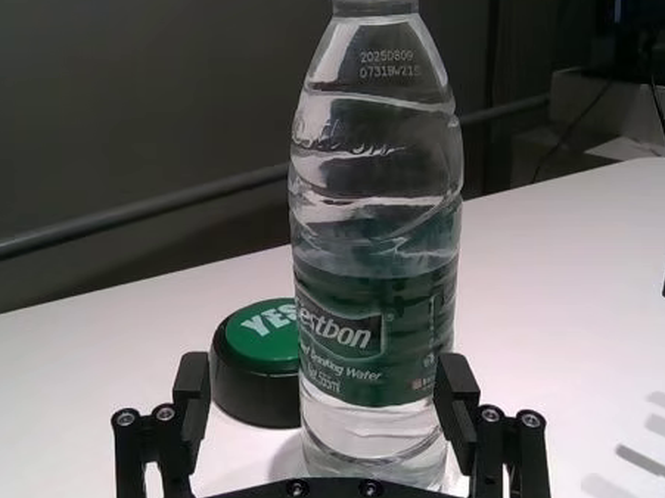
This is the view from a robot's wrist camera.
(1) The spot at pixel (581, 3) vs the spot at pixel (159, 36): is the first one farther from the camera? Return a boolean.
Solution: true
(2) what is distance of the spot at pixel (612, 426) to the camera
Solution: approx. 31 cm
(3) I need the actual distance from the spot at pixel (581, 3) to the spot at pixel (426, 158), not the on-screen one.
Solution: approx. 115 cm
